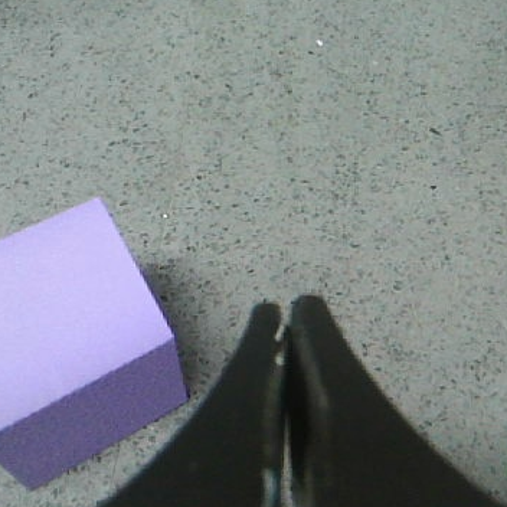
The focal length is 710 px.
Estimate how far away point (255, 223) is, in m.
0.31
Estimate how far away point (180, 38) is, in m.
0.38
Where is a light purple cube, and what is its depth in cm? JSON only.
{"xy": [56, 339], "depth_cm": 21.7}
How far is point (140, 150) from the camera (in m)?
0.33
